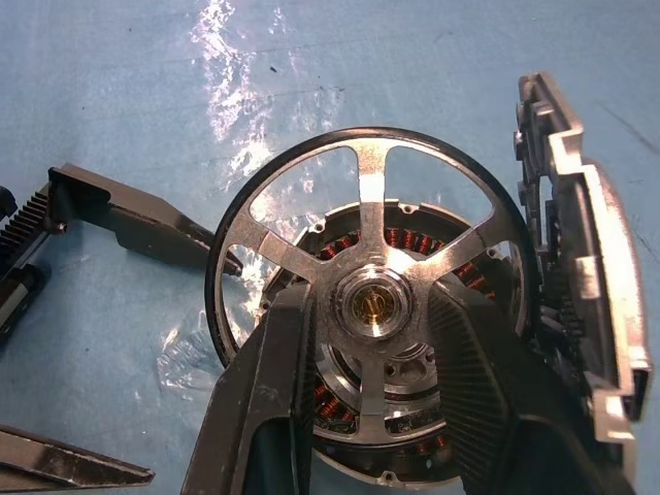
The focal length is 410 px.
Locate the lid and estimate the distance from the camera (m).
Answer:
[589,278], 0.068 m

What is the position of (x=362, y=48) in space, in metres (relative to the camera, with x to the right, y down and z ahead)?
(0.021, -0.114, 0.233)

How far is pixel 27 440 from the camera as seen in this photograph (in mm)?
111

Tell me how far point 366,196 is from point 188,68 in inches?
6.54

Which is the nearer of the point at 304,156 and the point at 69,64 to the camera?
the point at 304,156

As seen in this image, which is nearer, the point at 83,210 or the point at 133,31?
the point at 83,210

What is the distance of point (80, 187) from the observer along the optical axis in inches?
6.13

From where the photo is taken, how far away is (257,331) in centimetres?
7.5

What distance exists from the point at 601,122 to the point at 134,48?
26.0 centimetres

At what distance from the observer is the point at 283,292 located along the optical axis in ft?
0.283

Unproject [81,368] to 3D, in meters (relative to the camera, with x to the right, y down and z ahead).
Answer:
(-0.093, 0.046, 0.153)

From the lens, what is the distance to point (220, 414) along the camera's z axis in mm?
61

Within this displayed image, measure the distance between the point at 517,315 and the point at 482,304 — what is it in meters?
0.027

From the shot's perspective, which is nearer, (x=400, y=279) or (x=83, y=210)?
(x=400, y=279)

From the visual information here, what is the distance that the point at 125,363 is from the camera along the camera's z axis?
0.512 feet

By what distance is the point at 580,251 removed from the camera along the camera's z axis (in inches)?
2.83

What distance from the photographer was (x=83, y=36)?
0.220m

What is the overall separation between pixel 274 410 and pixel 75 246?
0.495 ft
